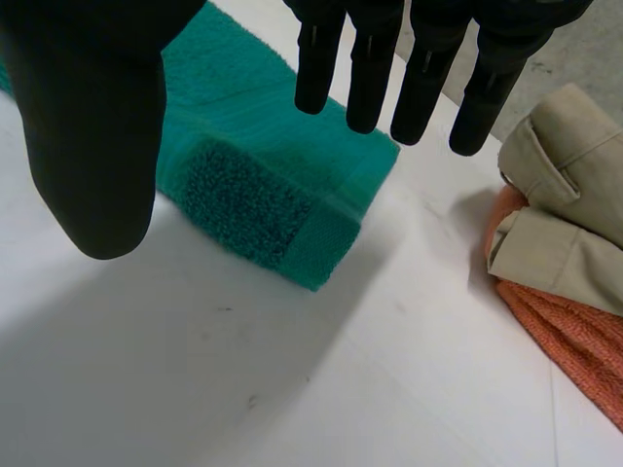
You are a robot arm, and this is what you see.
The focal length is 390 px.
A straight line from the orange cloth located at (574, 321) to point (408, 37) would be 0.521 m long.
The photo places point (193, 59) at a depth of 0.243 m.
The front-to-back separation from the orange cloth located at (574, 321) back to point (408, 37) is 0.384 m.
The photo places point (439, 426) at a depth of 0.159 m.
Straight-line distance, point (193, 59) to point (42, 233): 0.161 m.
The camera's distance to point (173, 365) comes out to 0.121 m.
